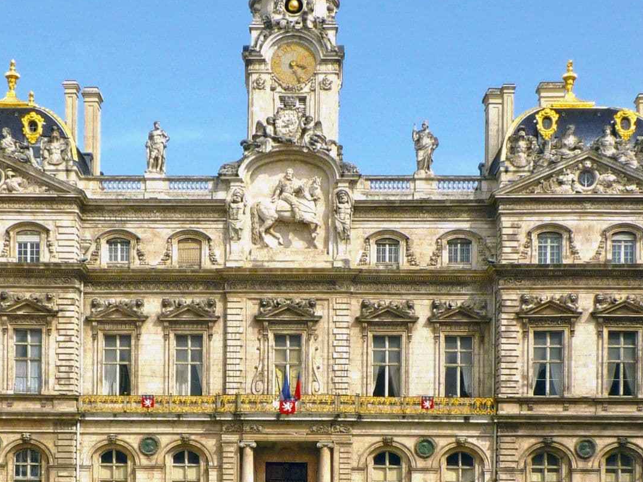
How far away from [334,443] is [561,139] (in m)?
18.0

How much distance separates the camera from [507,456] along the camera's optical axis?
228ft

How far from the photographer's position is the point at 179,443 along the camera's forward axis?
2757 inches

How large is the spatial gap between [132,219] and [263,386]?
1027 cm

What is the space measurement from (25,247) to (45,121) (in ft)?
20.8

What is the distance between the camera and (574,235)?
7048 cm

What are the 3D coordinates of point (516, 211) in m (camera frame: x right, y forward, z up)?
(9.19, 70.48, 1.39)

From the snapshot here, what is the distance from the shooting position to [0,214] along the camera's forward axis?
70469 mm

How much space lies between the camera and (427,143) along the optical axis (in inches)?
2876

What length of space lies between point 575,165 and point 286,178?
1370 cm

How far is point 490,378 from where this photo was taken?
71.1 meters

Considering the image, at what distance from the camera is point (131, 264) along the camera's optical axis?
71492 millimetres

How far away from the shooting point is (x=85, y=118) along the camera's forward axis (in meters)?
76.5

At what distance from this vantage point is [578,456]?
69.5 metres

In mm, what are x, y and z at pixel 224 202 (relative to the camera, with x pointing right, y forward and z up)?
(-4688, 71559, 1832)

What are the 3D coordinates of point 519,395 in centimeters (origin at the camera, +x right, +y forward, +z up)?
(924, 6983, -725)

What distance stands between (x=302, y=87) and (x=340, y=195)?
6081mm

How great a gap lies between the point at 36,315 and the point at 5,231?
4.30 meters
